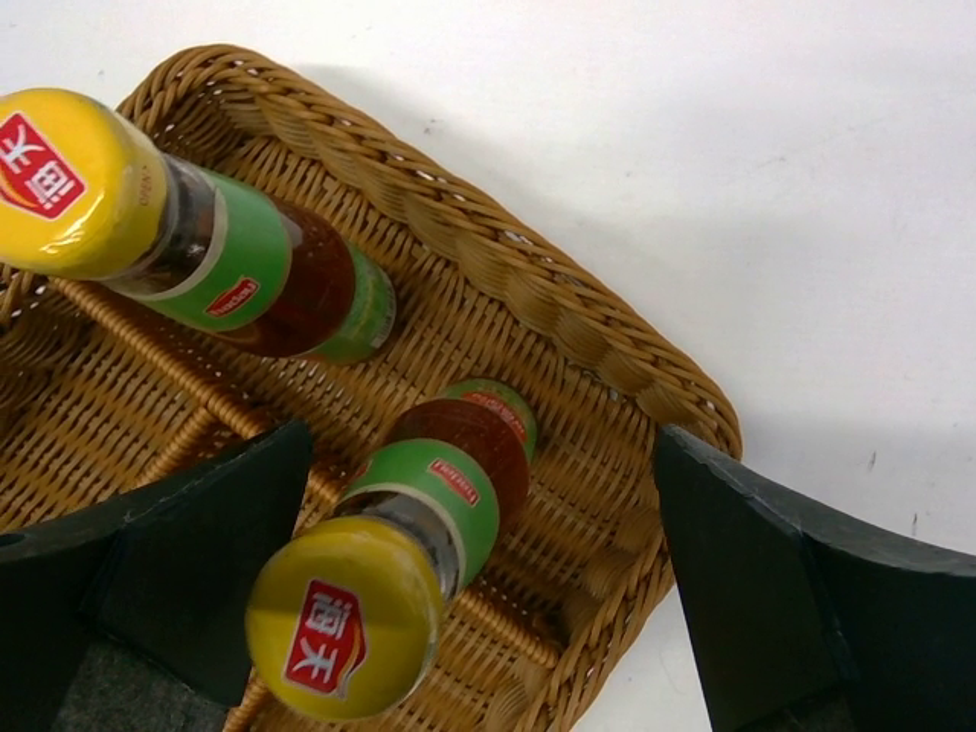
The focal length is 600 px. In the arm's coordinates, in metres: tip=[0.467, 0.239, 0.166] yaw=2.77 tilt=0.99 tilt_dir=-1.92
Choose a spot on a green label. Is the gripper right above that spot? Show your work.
Green label: pixel (429, 471)
Where the gripper would land: (483, 437)
Gap right in the image ≈ -0.011 m
Gap up in the image ≈ -0.008 m
Image right, in the arm's axes = (cos(yaw), sin(yaw)) = (cos(2.77), sin(2.77)) = (-0.932, 0.363)
Image up, in the arm's axes = (-sin(yaw), cos(yaw)) = (-0.363, -0.932)
Move = gap right × image right + gap up × image up = -0.011 × (-0.932, 0.363) + (-0.008) × (-0.363, -0.932) = (0.013, 0.003) m
Goal = tip + move = (0.467, 0.239) + (0.013, 0.003) = (0.480, 0.242) m
Distance to move = √(0.013² + 0.003²) = 0.013 m
Lined up (within 0.02 m)? 0.013 < 0.02, so yes
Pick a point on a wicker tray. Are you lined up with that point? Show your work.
Wicker tray: pixel (116, 397)
Where the gripper would land: (483, 437)
Gap right in the image ≈ -0.187 m
Gap up in the image ≈ 0.016 m
Image right, in the arm's axes = (cos(yaw), sin(yaw)) = (cos(2.77), sin(2.77)) = (-0.932, 0.363)
Image up, in the arm's axes = (-sin(yaw), cos(yaw)) = (-0.363, -0.932)
Move = gap right × image right + gap up × image up = -0.187 × (-0.932, 0.363) + 0.016 × (-0.363, -0.932) = (0.168, -0.083) m
Goal = tip + move = (0.467, 0.239) + (0.168, -0.083) = (0.635, 0.156) m
Distance to move = √(0.168² + (-0.083)²) = 0.187 m
Lined up (within 0.02 m)? 0.187 ≥ 0.02, so no
